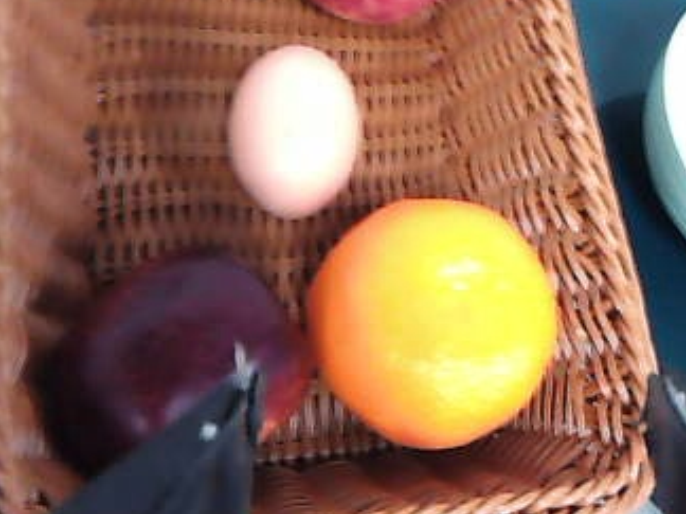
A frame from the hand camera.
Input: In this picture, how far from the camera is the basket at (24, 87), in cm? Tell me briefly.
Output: 28.9 centimetres from the camera.
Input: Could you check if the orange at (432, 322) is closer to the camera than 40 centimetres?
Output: Yep.
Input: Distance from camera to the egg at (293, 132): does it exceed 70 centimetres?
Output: Nope.
